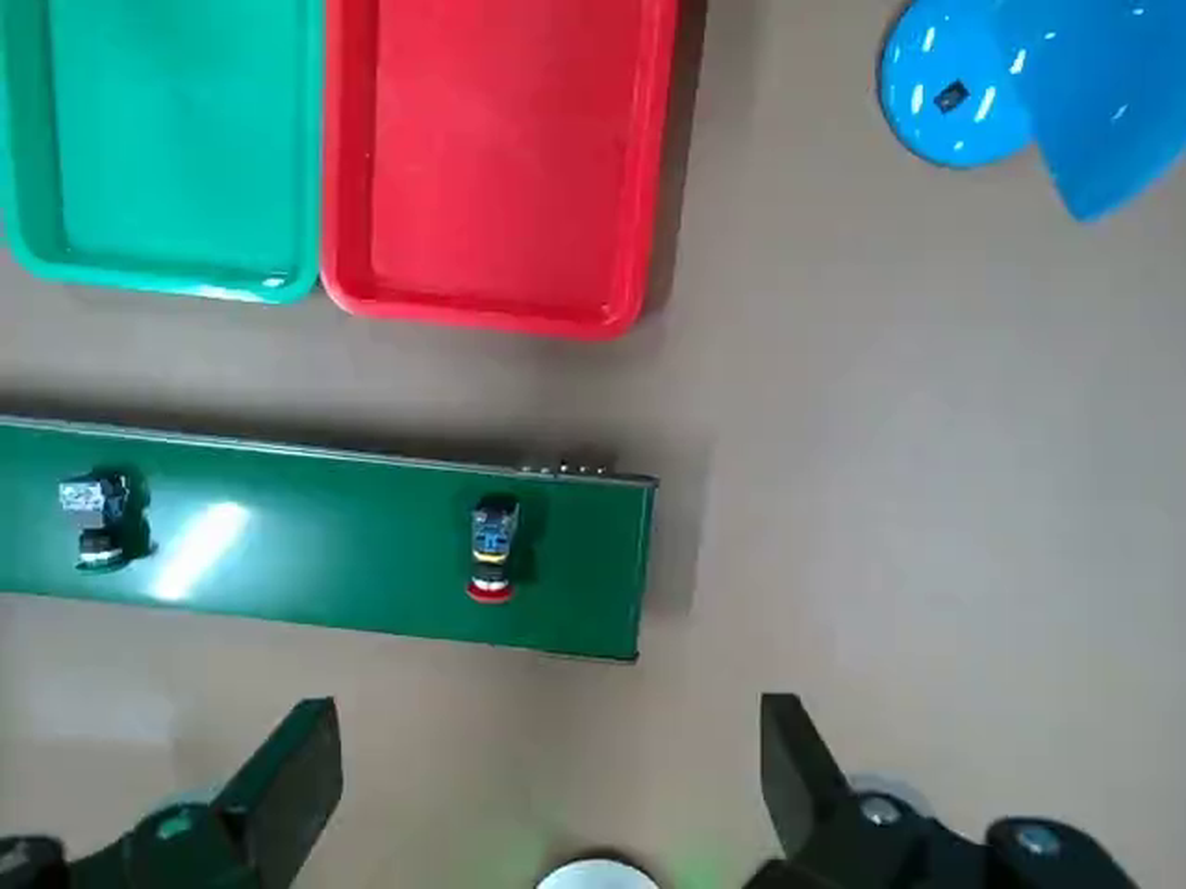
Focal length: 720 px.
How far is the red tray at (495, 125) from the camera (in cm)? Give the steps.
Physical size: about 25.9 cm
Edge pixels: (326, 161), (658, 170)
Size in the image = sqrt((658 - 326)^2 + (170 - 161)^2) = 332 px
Depth = focal length * physical size / size in the image = 720 * 25.9 / 332 = 56.2 cm
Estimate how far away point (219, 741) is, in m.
0.72
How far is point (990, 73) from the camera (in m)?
0.54
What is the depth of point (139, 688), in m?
0.71
